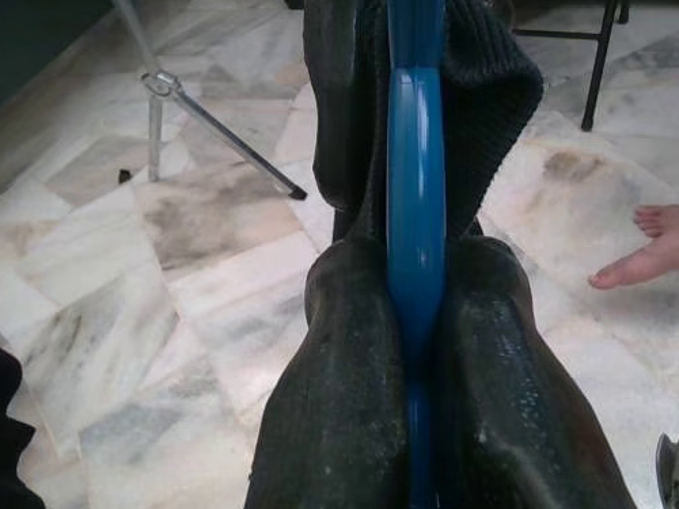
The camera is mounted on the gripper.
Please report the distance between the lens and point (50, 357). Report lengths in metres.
1.087 m
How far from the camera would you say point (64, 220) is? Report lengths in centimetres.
135.0 cm
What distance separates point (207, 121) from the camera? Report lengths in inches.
43.9 in
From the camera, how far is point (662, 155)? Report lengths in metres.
1.017 m
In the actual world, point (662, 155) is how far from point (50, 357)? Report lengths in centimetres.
125.3 cm
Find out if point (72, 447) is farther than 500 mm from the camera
Yes
